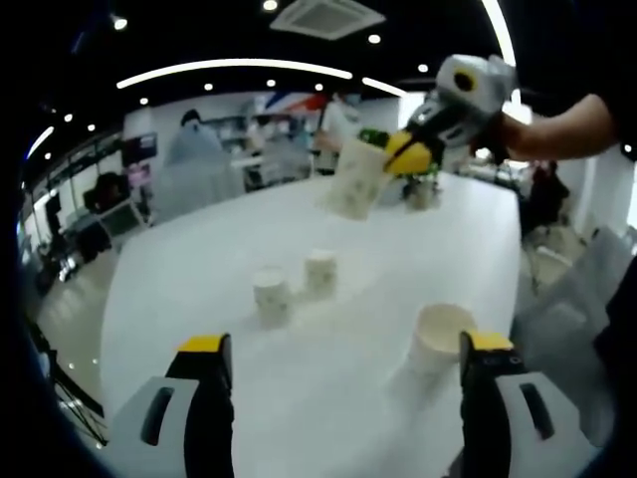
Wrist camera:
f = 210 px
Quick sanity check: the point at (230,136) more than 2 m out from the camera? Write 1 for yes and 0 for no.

1

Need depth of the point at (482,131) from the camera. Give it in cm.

17.5

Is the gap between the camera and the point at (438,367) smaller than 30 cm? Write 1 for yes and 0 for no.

1

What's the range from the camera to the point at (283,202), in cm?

89.0

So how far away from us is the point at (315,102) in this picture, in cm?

485.9

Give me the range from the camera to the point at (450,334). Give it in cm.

18.4

